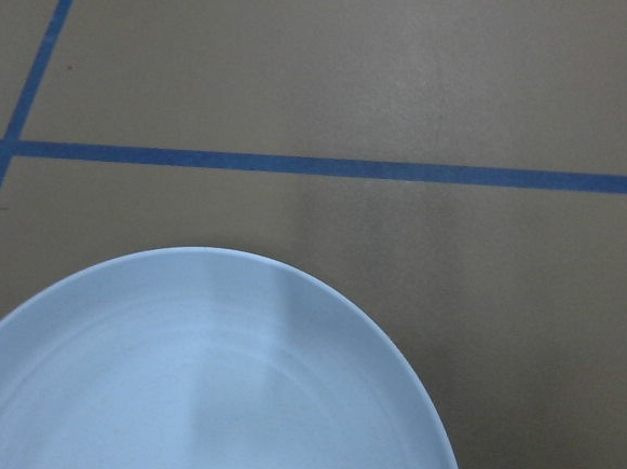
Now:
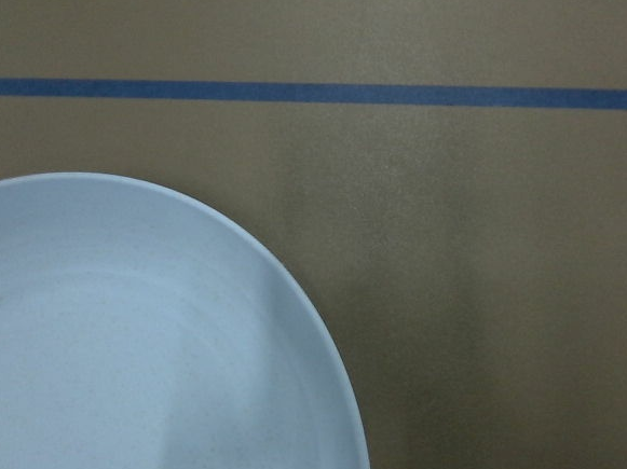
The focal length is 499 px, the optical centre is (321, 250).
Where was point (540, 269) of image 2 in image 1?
[601, 335]
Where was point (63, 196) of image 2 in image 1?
[189, 265]
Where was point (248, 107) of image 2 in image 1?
[338, 181]
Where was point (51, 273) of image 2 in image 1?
[174, 329]
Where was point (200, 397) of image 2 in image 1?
[307, 442]
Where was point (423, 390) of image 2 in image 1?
[501, 441]
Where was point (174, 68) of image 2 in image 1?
[270, 143]
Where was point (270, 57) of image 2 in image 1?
[355, 135]
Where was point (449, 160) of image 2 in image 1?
[518, 234]
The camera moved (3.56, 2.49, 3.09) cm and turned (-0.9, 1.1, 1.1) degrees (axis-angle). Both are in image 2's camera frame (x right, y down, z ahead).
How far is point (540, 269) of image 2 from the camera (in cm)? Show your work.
Match in image 1: (601, 335)
Lens distortion: small
With the camera's turn undone = (601, 335) rotated by (0.9, -1.1, -1.1) degrees = (589, 321)
Parallax in y = 321 - 269 = 52 px
Pixels from centre = 321 - 250 = 71 px
Depth = (focal length * move down - pixels from centre * move ahead) / parallax = (499 * 2.49 - 71 * 3.09) / 52 = (1242.51 - 219.39) / 52 = 1023.12 / 52 = 19.7 cm
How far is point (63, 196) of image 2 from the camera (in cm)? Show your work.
Match in image 1: (189, 265)
Lens distortion: small
With the camera's turn undone = (189, 265) rotated by (0.9, -1.1, -1.1) degrees = (179, 260)
Parallax in x = 179 - 63 = 116 px
Pixels from centre = 179 - 321 = -142 px
Depth = (focal length * move right - pixels from centre * move ahead) / parallax = (499 * 3.56 - (-142) * 3.09) / 116 = (1776.44 - (-438.78)) / 116 = 2215.22 / 116 = 19.1 cm
